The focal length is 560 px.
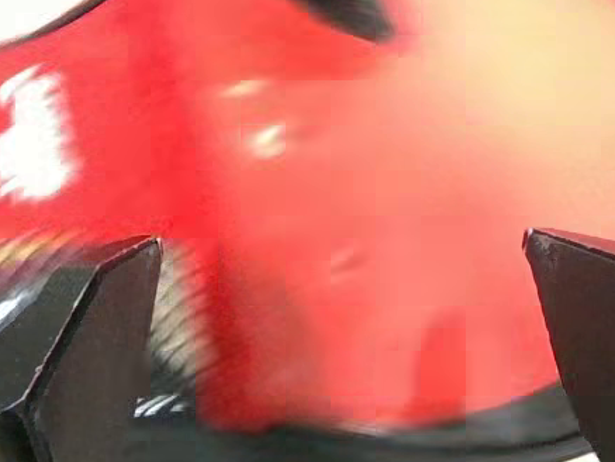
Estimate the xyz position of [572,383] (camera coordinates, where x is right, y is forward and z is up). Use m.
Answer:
(0.043, 0.094, -0.025)

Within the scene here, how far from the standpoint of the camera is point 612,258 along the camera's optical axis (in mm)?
82

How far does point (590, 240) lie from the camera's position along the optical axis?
0.315ft

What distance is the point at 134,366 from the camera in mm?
89

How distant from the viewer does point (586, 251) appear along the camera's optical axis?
89 mm

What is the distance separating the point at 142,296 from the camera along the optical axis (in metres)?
0.096

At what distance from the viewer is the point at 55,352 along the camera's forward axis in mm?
66

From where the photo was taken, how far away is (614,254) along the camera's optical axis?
0.082 m

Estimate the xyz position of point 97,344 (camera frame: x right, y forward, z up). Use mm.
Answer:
(-28, 75, -15)

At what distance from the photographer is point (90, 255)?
8.6 centimetres

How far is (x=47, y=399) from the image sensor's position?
62 millimetres

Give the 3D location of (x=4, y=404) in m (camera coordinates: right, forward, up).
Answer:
(-0.033, 0.059, -0.019)
